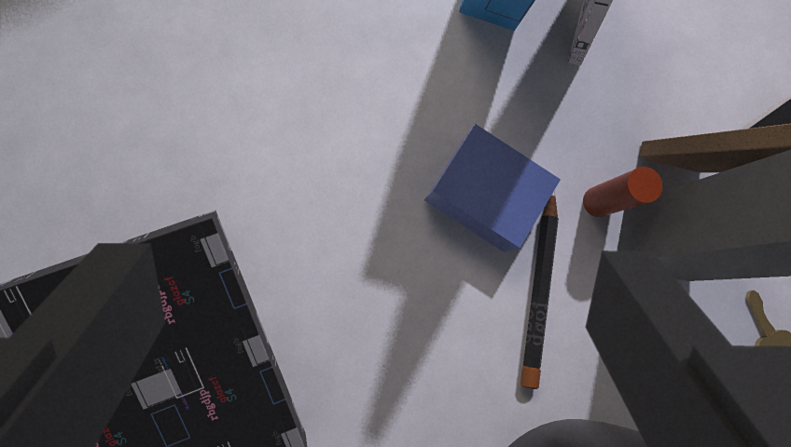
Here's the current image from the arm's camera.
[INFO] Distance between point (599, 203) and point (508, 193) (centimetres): 5.8 centimeters
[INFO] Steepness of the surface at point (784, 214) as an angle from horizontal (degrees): 90 deg
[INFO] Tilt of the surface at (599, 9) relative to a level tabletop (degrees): 90 deg
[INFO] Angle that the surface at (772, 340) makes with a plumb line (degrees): 89 deg
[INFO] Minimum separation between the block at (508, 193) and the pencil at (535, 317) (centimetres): 0.5 centimeters
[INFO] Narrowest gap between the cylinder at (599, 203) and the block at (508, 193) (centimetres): 2.7 centimeters
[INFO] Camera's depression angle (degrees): 80 deg
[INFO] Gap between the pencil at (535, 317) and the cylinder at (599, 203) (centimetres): 1.9 centimeters
